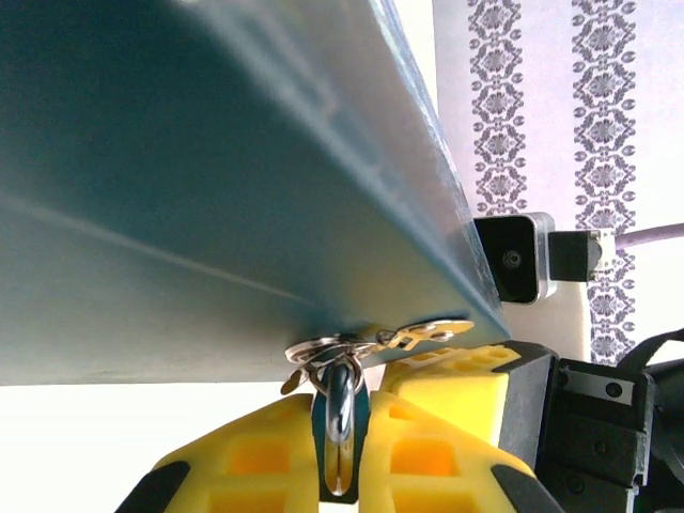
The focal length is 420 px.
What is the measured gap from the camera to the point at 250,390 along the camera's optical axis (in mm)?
191

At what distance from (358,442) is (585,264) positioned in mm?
159

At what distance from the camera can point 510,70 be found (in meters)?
0.597

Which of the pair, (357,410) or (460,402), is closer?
(357,410)

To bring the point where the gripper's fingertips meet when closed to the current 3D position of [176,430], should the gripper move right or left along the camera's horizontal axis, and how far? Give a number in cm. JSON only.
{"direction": "left", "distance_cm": 5.8}

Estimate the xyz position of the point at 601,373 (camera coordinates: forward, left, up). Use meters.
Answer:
(0.172, -0.110, -0.047)

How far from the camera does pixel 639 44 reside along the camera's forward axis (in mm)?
531

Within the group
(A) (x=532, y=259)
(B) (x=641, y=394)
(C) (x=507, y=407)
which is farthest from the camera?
(A) (x=532, y=259)

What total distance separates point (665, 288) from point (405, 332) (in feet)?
2.040

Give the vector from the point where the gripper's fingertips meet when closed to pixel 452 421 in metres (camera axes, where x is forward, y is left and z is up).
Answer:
(0.040, -0.037, -0.017)

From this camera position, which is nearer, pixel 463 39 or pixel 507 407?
pixel 507 407

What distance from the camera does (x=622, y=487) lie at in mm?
149

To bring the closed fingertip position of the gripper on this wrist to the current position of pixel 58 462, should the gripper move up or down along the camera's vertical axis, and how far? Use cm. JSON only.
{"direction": "down", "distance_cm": 2.2}

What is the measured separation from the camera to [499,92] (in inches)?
23.89

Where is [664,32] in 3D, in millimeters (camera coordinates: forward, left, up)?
(519, -411, 283)

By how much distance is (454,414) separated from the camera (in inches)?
5.27

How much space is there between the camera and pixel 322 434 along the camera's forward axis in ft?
0.236

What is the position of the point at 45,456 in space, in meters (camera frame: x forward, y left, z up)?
(0.112, 0.078, -0.053)

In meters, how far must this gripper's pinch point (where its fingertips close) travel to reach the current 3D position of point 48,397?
0.080

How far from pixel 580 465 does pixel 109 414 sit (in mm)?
171

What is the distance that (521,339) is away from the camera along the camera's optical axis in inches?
8.23

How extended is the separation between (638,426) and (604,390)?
16mm

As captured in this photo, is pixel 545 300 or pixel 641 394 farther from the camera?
pixel 545 300

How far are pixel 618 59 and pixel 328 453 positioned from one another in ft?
2.199

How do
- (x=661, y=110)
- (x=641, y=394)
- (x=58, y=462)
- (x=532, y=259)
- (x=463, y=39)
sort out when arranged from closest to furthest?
1. (x=58, y=462)
2. (x=641, y=394)
3. (x=532, y=259)
4. (x=661, y=110)
5. (x=463, y=39)

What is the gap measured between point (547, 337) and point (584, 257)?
0.043m

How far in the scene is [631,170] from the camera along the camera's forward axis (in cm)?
55.1
